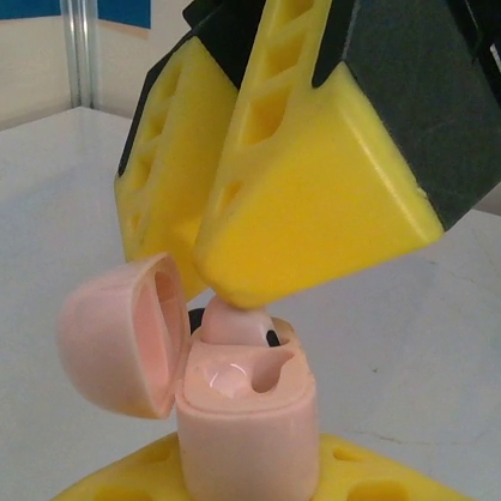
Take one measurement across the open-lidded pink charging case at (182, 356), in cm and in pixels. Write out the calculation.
True span ~ 4.4 cm
Edge pixels: (110, 274), (309, 499)
Apparent span = sqrt((309 - 110)**2 + (499 - 274)**2) = 300 px
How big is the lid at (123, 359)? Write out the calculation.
True span ~ 2.3 cm
Edge pixels: (123, 265), (123, 412)
Apparent span = 412 - 265 = 147 px
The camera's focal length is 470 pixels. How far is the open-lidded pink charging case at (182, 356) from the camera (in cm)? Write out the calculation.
Depth = focal length * true span / apparent span = 470 * 4.4 / 300 = 6.9 cm
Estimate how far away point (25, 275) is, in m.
0.392
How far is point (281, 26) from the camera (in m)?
0.084
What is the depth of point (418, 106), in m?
0.076
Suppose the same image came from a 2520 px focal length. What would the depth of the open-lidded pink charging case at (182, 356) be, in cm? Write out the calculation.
Depth = focal length * true span / apparent span = 2520 * 4.4 / 300 = 37.0 cm
